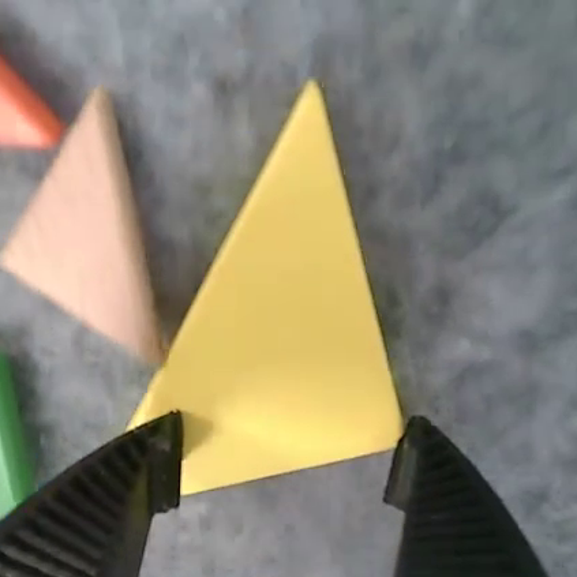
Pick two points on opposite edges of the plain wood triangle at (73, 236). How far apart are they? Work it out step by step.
True size ≈ 2.3 cm
Opposite edges: (3, 250), (136, 224)
Size in pixels = √((136 - 3)² + (250 - 224)²) = 136 px
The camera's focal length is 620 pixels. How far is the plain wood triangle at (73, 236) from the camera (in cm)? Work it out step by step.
Distance = focal length · true size / size in pixels = 620 · 2.3 / 136 = 10.5 cm
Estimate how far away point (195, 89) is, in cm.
9.3
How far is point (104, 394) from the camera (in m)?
0.12
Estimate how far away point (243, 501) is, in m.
0.13
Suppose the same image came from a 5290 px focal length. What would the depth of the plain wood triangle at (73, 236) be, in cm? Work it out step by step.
Distance = focal length · true size / size in pixels = 5290 · 2.3 / 136 = 89.5 cm
